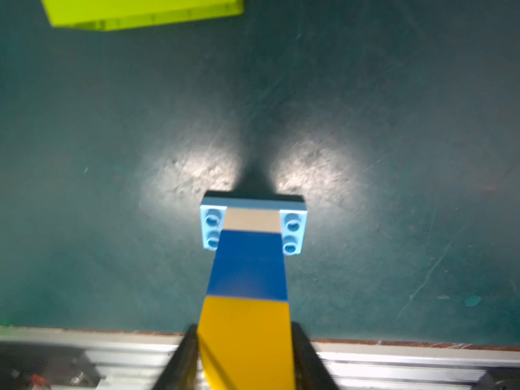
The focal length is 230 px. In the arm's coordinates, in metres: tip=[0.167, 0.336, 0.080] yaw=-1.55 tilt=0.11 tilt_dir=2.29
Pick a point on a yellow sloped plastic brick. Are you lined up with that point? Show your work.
Yellow sloped plastic brick: pixel (97, 15)
Where the gripper would land: (249, 227)
Error right in the picture: about -0.051 m
Error up in the picture: about 0.102 m
Picture right, in the arm's axes = (cos(yaw), sin(yaw)) = (cos(-1.55), sin(-1.55)) = (0.021, -1.000)
Picture up, in the arm's axes = (-sin(yaw), cos(yaw)) = (1.000, 0.021)
Move = error right * picture right + error up * picture up = -0.051 * (0.021, -1.000) + 0.102 * (1.000, 0.021) = (0.101, 0.053) m
Goal = tip + move = (0.167, 0.336) + (0.101, 0.053) = (0.268, 0.389) m
Length of the move = sqrt(0.101^2 + 0.053^2) = 0.114 m
Lined up (within 0.02 m)? 0.114 >= 0.02, so no
